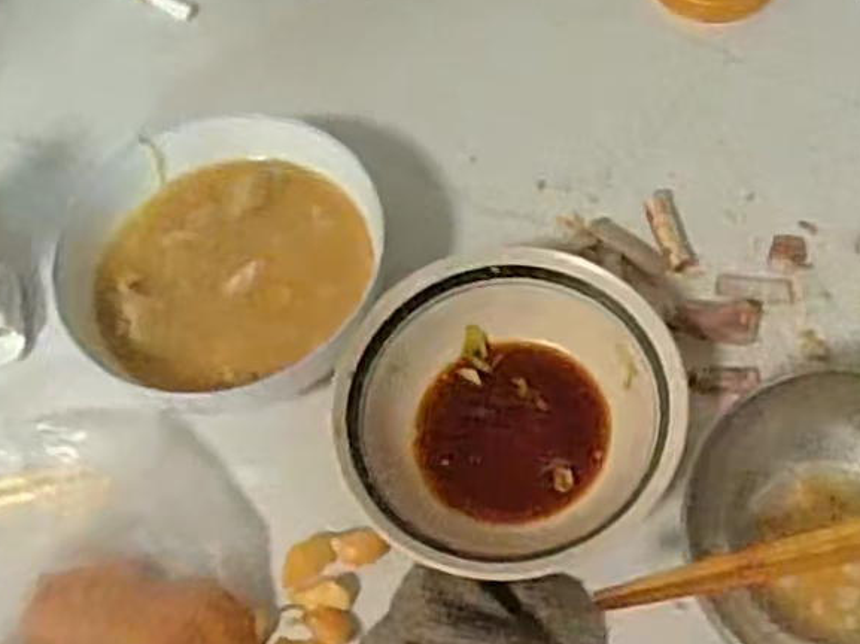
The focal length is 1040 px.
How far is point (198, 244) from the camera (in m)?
0.55
